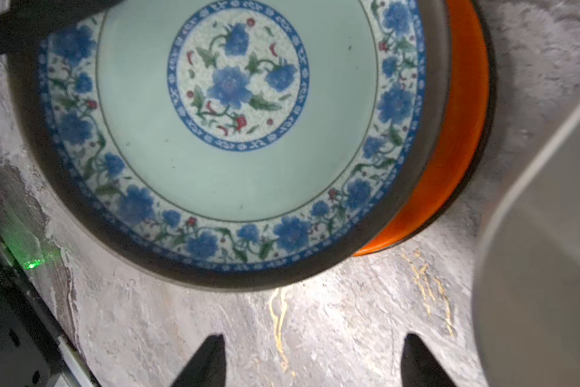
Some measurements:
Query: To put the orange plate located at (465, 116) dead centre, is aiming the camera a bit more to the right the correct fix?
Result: yes
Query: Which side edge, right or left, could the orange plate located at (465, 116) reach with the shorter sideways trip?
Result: right
